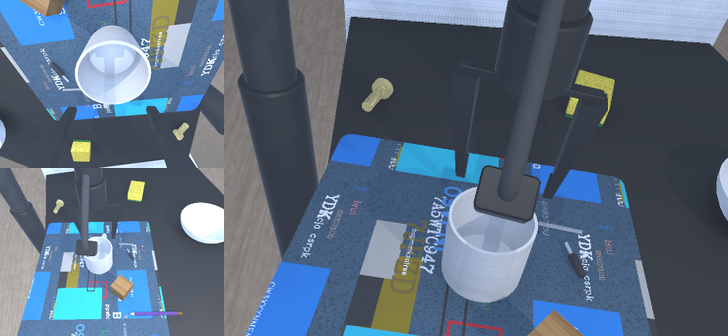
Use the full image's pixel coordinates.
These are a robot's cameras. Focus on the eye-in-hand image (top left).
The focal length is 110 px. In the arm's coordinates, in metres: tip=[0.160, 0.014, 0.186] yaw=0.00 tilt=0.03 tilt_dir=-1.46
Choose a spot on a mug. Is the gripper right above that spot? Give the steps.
Mug: pixel (112, 67)
Where the gripper would land: (111, 65)
Error right in the picture ≈ 0.003 m
Error up in the picture ≈ -0.005 m
Picture right, in the arm's axes = (cos(yaw), sin(yaw)) = (cos(0.00), sin(0.00)) = (1.000, 0.000)
Picture up, in the arm's axes = (-sin(yaw), cos(yaw)) = (0.000, 1.000)
Move = error right × picture right + error up × picture up = 0.003 × (1.000, 0.000) + (-0.005) × (0.000, 1.000) = (0.003, -0.005) m
Target = tip + move = (0.160, 0.014) + (0.003, -0.005) = (0.163, 0.009) m
Distance to move = √(0.003² + (-0.005)²) = 0.006 m
Lined up (within 0.02 m)? 0.006 < 0.02, so yes
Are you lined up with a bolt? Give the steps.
Bolt: pixel (180, 131)
Where the gripper would land: (111, 65)
Error right in the picture ≈ 0.204 m
Error up in the picture ≈ -0.210 m
Picture right, in the arm's axes = (cos(yaw), sin(yaw)) = (cos(0.00), sin(0.00)) = (1.000, 0.000)
Picture up, in the arm's axes = (-sin(yaw), cos(yaw)) = (0.000, 1.000)
Move = error right × picture right + error up × picture up = 0.204 × (1.000, 0.000) + (-0.210) × (0.000, 1.000) = (0.204, -0.210) m
Target = tip + move = (0.160, 0.014) + (0.204, -0.210) = (0.364, -0.196) m
Distance to move = √(0.204² + (-0.210)²) = 0.293 m
Lined up (within 0.02 m)? 0.293 ≥ 0.02, so no
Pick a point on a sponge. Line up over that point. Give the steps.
Sponge: pixel (81, 150)
Where the gripper would land: (111, 65)
Error right in the picture ≈ -0.100 m
Error up in the picture ≈ -0.295 m
Picture right, in the arm's axes = (cos(yaw), sin(yaw)) = (cos(0.00), sin(0.00)) = (1.000, 0.000)
Picture up, in the arm's axes = (-sin(yaw), cos(yaw)) = (0.000, 1.000)
Move = error right × picture right + error up × picture up = -0.100 × (1.000, 0.000) + (-0.295) × (0.000, 1.000) = (-0.100, -0.295) m
Target = tip + move = (0.160, 0.014) + (-0.100, -0.295) = (0.060, -0.281) m
Distance to move = √((-0.100)² + (-0.295)²) = 0.311 m
Lined up already (within 0.02 m)? 0.311 ≥ 0.02, so no
